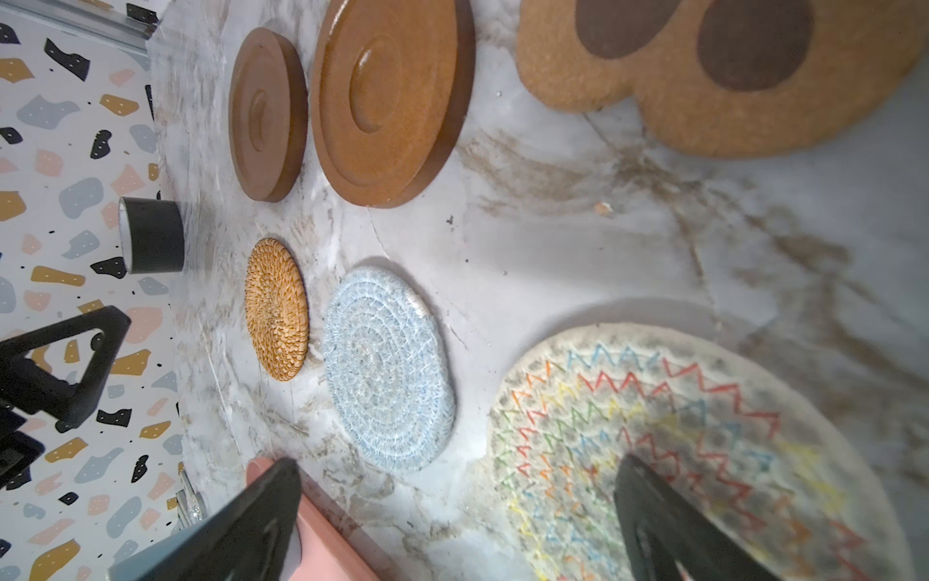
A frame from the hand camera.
Is the gripper to the left of the cream coaster located at (678, 402) in the image? Reply YES or NO.
Answer:
YES
On the wrist camera, does the arm need to shift up or down to be pointed dead at the cream coaster located at (678, 402)?
Answer:
up
how far forward along the tool axis is the cream coaster located at (678, 402) relative to the finger tips
Answer:
approx. 0.6 cm
